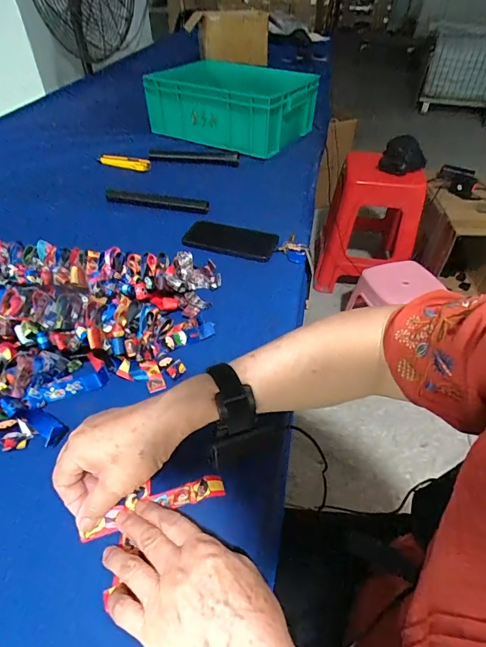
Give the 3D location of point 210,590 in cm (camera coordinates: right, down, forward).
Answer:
(-2.3, 19.2, 27.1)

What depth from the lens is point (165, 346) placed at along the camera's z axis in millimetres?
497

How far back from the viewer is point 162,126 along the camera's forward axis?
1.047m

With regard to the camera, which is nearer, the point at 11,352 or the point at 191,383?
the point at 191,383

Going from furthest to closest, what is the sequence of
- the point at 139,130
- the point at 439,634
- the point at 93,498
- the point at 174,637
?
the point at 139,130
the point at 93,498
the point at 174,637
the point at 439,634

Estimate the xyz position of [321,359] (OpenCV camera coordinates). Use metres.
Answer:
(0.074, 0.034, 0.355)

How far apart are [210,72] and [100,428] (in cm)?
115.8

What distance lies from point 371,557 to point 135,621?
238mm

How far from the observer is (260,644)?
9.87 inches

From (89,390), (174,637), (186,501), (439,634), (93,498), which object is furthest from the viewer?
(89,390)

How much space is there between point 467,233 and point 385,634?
137.8cm

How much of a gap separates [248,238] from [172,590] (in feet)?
1.721

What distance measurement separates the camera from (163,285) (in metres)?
0.547

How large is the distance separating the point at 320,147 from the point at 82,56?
1.171m

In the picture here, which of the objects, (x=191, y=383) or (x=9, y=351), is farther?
(x=9, y=351)

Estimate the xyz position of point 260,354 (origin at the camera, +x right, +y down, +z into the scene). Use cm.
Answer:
(1.7, 2.9, 35.5)

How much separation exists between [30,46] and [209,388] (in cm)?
204.7

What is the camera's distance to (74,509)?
34.7cm

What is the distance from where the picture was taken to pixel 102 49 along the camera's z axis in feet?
5.259

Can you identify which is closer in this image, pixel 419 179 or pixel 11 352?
pixel 11 352

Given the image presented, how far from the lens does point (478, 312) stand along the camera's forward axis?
0.273 m

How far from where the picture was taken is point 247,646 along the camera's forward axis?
0.251 meters

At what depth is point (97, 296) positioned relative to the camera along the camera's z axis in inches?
21.55
